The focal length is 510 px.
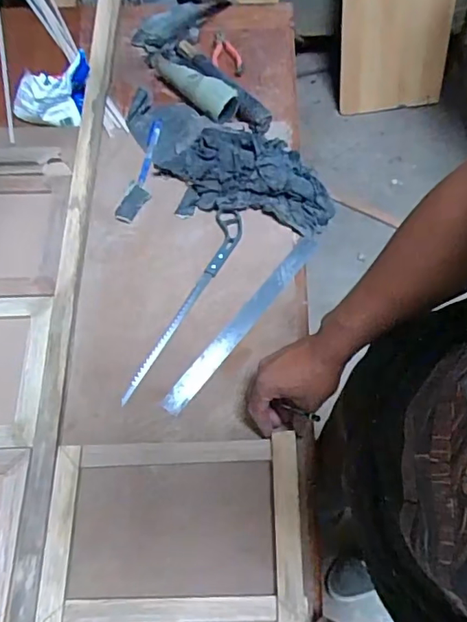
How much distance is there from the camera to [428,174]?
1.711m

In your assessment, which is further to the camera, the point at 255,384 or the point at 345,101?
the point at 345,101

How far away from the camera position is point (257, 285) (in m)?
0.750

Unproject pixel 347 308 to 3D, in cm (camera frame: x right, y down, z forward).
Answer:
(11.6, -0.3, 51.5)

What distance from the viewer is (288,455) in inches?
24.51

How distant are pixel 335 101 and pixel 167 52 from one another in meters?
1.106

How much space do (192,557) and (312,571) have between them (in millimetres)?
137

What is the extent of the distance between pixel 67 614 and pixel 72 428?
20.5cm

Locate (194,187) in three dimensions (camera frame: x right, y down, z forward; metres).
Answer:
(-0.059, -0.190, 0.793)

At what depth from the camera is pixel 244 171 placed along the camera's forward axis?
0.765 metres

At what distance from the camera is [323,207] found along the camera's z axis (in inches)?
31.09

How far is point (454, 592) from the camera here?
292mm

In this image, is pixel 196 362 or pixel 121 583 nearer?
pixel 121 583

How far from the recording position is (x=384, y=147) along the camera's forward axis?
1.758m

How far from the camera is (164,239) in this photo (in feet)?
2.569

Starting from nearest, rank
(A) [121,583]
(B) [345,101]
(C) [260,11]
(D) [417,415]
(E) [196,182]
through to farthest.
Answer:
1. (D) [417,415]
2. (A) [121,583]
3. (E) [196,182]
4. (C) [260,11]
5. (B) [345,101]

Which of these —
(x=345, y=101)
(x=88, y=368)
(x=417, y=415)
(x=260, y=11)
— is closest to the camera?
(x=417, y=415)

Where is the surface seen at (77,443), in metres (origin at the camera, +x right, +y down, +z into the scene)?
(-0.193, 0.164, 0.644)

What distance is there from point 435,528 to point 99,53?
86.4 cm

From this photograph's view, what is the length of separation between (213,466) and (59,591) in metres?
0.215

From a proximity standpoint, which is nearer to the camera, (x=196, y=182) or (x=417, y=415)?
(x=417, y=415)

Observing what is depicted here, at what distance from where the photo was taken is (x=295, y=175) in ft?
2.539

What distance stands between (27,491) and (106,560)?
0.127 meters
